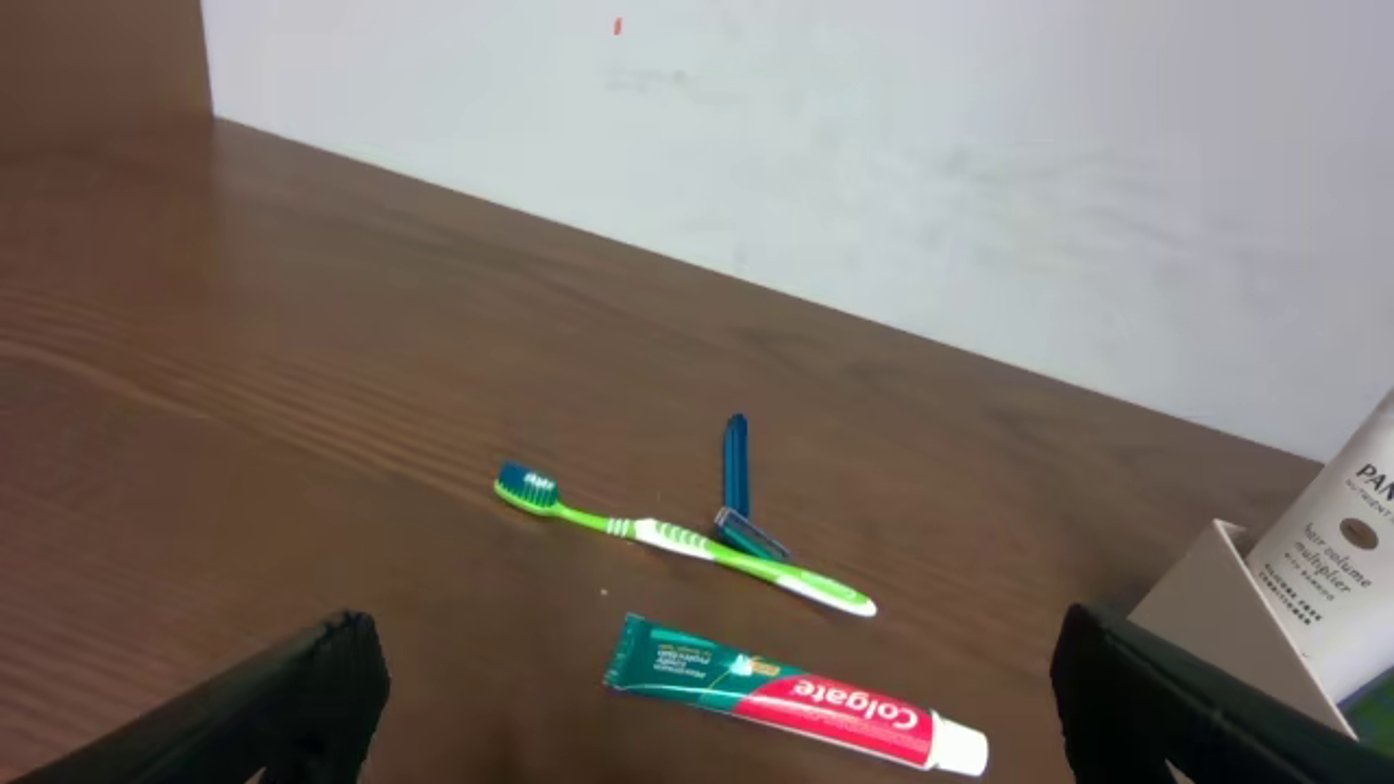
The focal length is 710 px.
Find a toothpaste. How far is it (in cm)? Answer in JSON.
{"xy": [669, 665], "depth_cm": 26.8}
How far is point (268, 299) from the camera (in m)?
0.420
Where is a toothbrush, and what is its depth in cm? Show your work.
Pixel: (526, 488)
Endpoints: (499, 479), (871, 615)
Apparent size = sqrt((871 - 499)**2 + (615 - 479)**2) = 396 px
True size ~ 18.3 cm
Depth = focal length * true size / apparent size = 710 * 18.3 / 396 = 32.8 cm
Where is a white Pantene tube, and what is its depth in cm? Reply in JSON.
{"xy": [1323, 556], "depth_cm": 24.0}
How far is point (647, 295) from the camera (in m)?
0.549
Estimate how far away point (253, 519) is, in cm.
28.9
